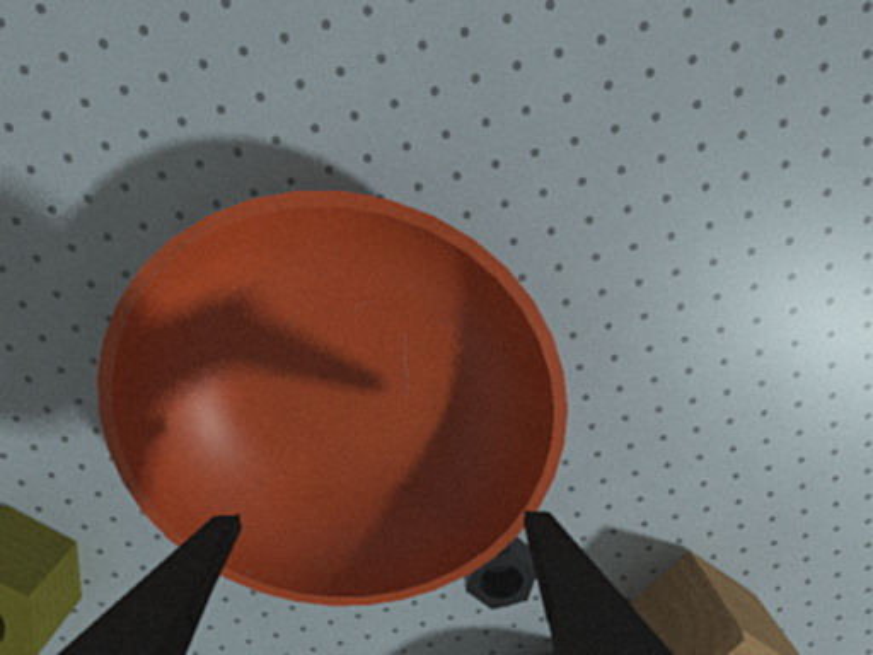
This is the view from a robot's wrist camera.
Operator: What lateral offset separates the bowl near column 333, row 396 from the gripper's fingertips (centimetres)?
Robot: left: 1.6cm
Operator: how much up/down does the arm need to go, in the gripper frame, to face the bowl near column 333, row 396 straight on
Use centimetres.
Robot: up: 0.8cm
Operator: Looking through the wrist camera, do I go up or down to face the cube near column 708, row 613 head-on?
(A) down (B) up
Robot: A
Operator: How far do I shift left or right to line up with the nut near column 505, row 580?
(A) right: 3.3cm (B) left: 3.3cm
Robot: A
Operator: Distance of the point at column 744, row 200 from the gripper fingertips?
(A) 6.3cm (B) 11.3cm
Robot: B
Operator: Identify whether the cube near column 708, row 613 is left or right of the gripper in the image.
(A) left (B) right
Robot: B
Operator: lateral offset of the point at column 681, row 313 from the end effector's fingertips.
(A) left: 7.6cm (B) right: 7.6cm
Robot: B
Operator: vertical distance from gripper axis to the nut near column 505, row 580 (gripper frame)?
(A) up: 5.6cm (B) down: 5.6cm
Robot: B
